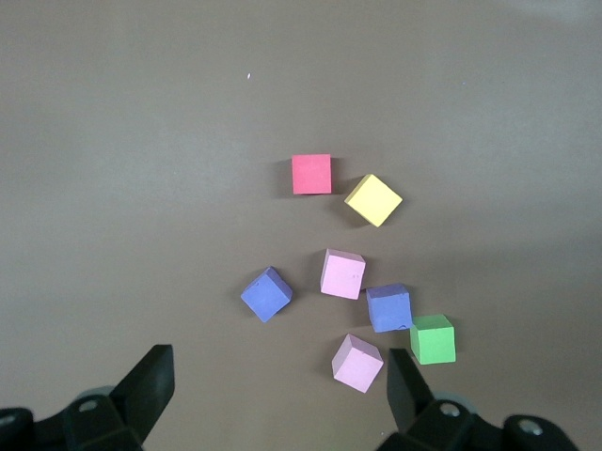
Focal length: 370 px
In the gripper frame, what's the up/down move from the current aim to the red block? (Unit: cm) up by 12.1 centimetres
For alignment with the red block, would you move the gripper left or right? right
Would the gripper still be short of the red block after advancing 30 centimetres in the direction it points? yep
